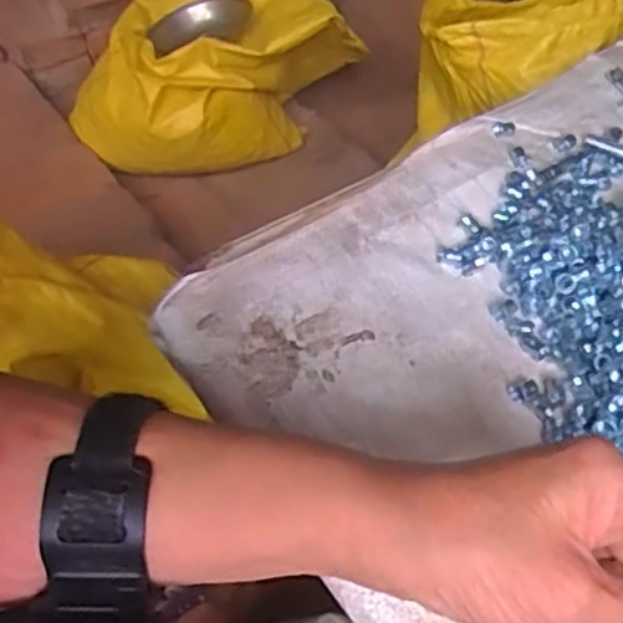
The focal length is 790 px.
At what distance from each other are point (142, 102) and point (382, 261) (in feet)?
2.456

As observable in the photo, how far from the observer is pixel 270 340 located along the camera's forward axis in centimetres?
44.3

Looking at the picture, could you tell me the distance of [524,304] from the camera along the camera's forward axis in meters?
0.466

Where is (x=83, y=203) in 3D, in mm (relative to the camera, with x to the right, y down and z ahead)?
(-348, -167, 1193)

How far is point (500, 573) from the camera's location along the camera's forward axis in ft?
0.855

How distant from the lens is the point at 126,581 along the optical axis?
0.284 meters

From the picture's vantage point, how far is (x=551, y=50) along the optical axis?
0.713 meters

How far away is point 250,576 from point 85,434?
79 millimetres

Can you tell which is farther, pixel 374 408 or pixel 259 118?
pixel 259 118

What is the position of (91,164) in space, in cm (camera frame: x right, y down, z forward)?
(-35.2, -23.6, 124.4)

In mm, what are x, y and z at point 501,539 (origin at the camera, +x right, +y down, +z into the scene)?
(61, 73, 261)

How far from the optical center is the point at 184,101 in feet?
3.755

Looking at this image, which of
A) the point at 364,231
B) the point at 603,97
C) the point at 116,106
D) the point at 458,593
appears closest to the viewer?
the point at 458,593

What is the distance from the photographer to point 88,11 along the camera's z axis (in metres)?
1.307

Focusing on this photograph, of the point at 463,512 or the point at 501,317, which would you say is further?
the point at 501,317

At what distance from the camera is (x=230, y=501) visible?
280 mm

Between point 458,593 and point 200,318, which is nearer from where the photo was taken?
point 458,593

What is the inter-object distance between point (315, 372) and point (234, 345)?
0.157 ft

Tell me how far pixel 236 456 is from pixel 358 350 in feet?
0.554

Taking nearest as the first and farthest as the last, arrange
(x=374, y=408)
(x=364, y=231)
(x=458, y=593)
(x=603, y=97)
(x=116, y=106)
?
(x=458, y=593)
(x=374, y=408)
(x=364, y=231)
(x=603, y=97)
(x=116, y=106)

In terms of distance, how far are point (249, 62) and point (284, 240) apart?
0.731 m

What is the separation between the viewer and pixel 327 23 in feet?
3.617

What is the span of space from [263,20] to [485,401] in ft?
3.099
